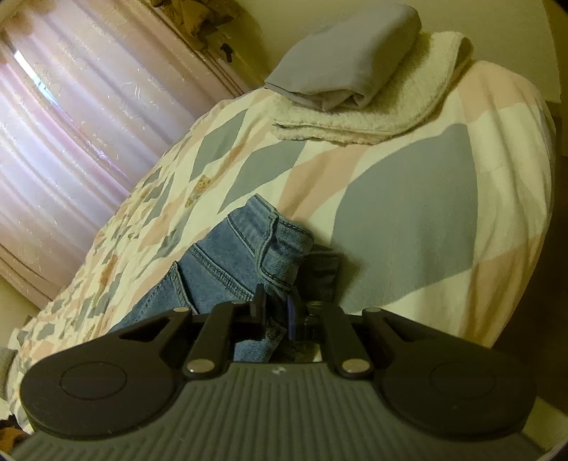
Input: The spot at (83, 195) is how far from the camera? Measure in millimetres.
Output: Roughly 1572 mm.
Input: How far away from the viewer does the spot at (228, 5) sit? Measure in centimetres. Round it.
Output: About 139 cm from the camera.
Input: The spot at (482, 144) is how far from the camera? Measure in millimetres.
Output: It's roughly 171 mm from the lens.
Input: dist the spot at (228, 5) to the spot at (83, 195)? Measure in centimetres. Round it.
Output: The distance is about 176 cm.
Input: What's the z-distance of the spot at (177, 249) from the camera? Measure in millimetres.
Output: Around 444 mm.
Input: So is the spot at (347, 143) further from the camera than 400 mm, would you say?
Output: No
